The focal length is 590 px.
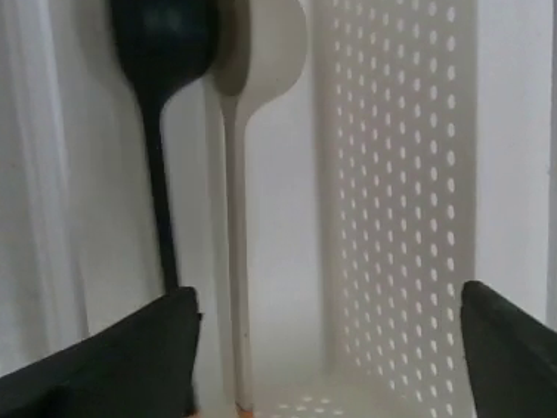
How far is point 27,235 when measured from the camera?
0.218 meters

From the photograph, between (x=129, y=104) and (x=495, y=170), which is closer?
(x=129, y=104)

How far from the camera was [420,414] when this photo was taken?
216 mm

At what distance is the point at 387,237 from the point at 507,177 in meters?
0.131

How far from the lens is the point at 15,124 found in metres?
0.212

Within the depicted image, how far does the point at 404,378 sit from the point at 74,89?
0.538 feet

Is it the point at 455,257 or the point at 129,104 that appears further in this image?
the point at 129,104

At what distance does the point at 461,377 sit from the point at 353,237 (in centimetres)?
7.6

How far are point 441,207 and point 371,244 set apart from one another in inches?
1.84

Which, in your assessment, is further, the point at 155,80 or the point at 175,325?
the point at 155,80

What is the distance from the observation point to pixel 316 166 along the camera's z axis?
0.848 feet

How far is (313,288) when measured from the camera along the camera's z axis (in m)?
0.269

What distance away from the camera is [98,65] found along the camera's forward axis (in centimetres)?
22.2

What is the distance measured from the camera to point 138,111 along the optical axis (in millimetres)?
229

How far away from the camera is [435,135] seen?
191 mm

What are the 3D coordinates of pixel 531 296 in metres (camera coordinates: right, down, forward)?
(0.154, 0.053, 0.338)

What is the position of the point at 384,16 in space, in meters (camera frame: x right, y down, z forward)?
(0.038, -0.069, 0.208)
